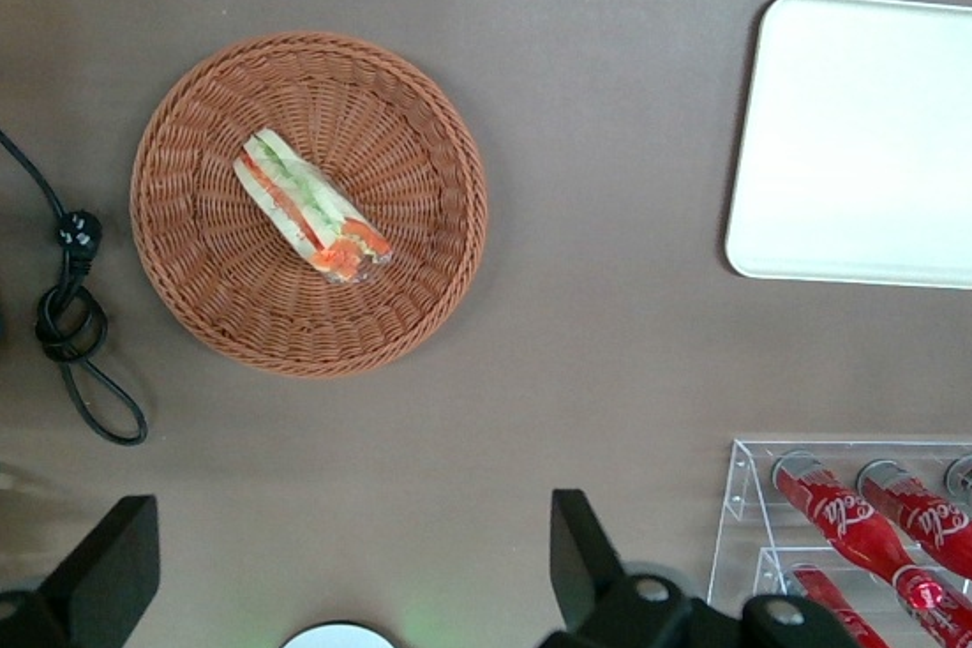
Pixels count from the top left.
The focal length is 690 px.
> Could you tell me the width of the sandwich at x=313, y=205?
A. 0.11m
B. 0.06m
B
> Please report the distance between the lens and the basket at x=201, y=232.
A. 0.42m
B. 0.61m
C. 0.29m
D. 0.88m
B
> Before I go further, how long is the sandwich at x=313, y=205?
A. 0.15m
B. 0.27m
A
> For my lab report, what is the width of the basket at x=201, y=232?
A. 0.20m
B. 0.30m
B
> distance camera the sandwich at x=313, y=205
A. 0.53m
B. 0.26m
A
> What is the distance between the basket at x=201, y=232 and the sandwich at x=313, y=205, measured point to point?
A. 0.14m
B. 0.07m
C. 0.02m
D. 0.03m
A
